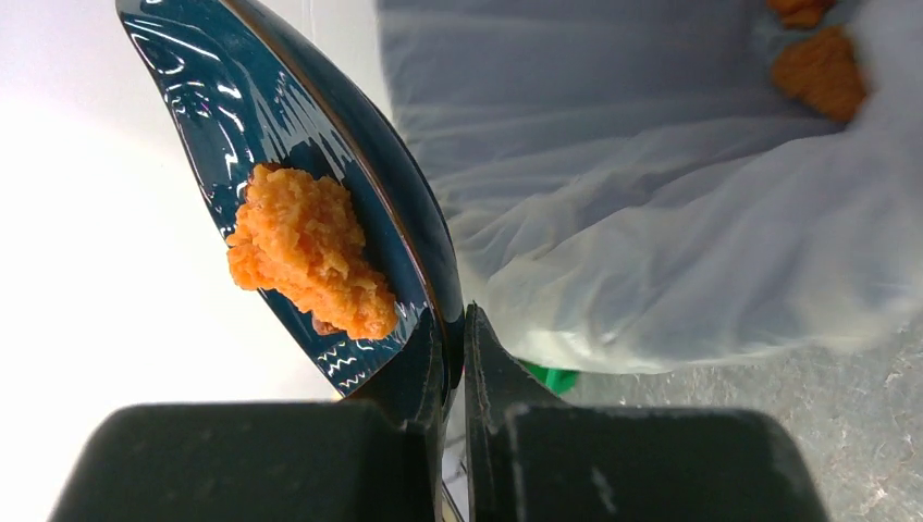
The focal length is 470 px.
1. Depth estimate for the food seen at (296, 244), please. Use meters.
About 0.144 meters
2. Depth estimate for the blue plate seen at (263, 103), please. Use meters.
About 0.145 meters
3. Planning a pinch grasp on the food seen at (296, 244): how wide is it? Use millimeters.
About 51 millimeters
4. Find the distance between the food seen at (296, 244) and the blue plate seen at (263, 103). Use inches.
About 1.8 inches
